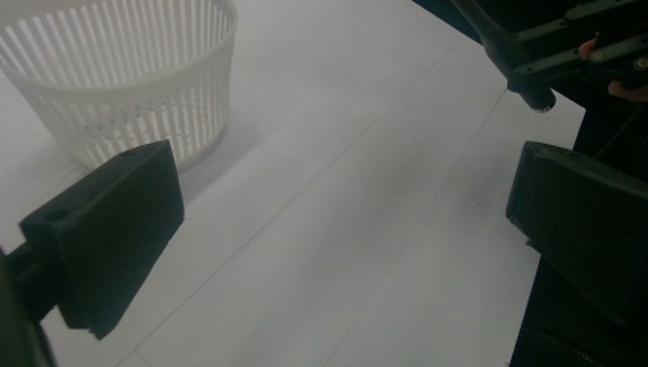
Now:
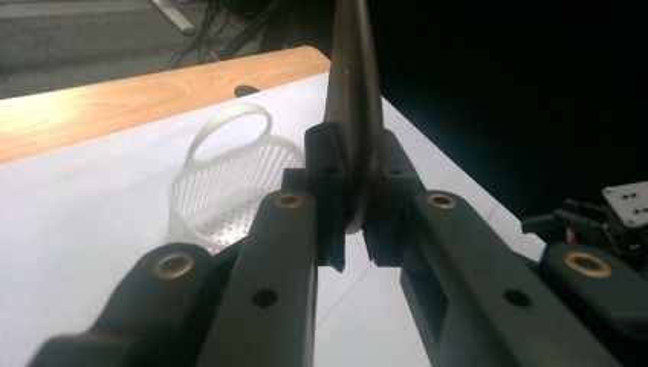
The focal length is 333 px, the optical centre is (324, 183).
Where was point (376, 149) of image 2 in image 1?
moved
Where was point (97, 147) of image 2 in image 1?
out of view
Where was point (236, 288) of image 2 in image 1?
on the gripper
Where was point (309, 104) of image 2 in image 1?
out of view
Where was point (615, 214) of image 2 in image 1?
out of view
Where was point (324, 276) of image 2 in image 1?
[284, 160]
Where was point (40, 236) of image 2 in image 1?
out of view
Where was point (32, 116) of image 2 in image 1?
out of view
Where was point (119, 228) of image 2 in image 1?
out of view
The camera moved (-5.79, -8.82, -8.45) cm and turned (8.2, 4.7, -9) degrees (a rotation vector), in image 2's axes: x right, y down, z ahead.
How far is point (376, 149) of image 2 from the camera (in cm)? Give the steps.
Same point in image 1: it moved, so can't triangulate
Depth ≈ 8.5 cm
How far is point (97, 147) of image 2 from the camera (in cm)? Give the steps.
Same point in image 1: out of view, so can't triangulate
Depth ≈ 34.6 cm
